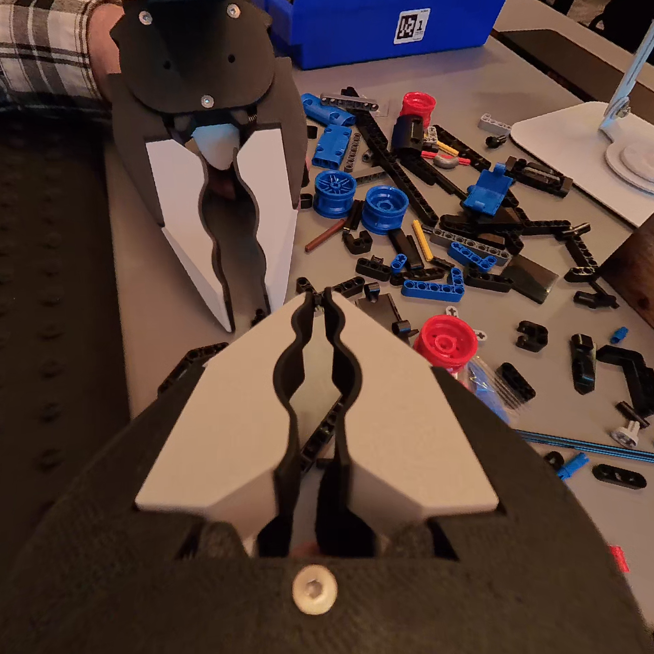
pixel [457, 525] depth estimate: 6 centimetres
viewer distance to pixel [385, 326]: 23 centimetres
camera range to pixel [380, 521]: 7 centimetres
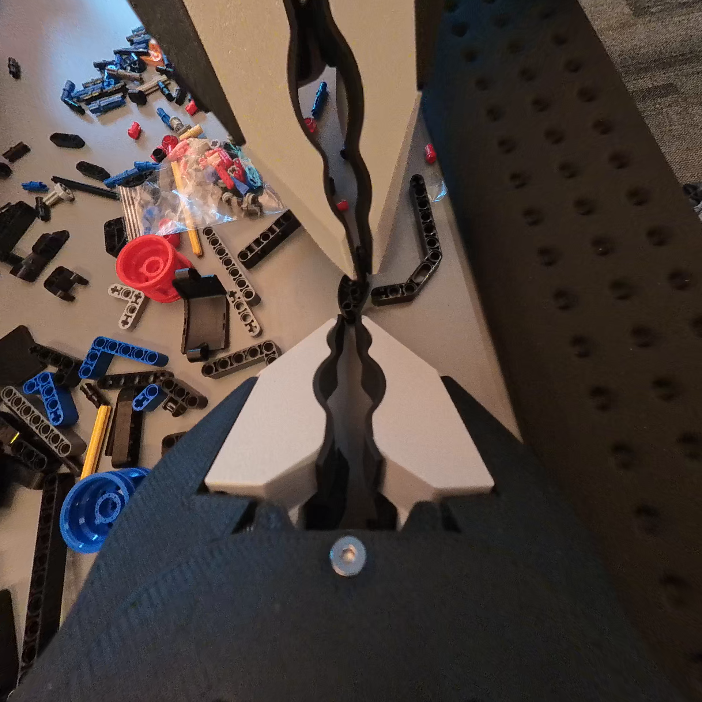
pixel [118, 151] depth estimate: 20 centimetres
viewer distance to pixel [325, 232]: 12 centimetres
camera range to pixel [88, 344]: 17 centimetres
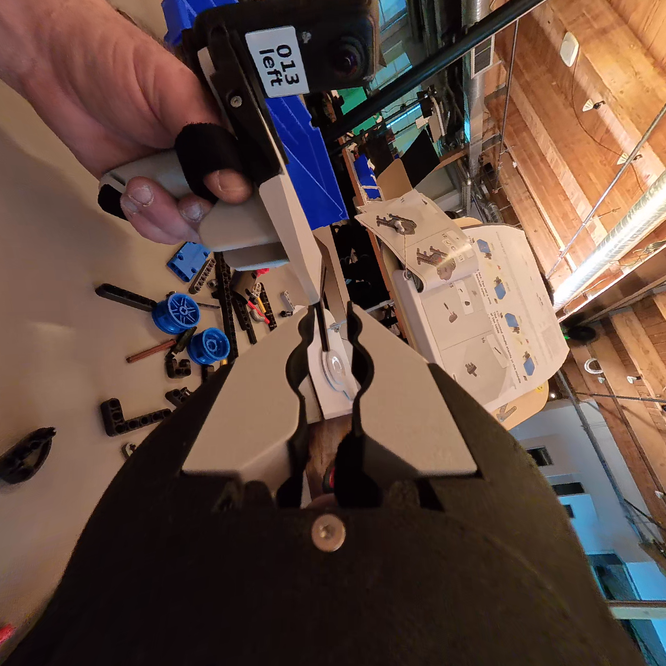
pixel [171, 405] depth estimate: 22 centimetres
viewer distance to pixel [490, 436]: 7 centimetres
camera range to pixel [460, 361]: 41 centimetres
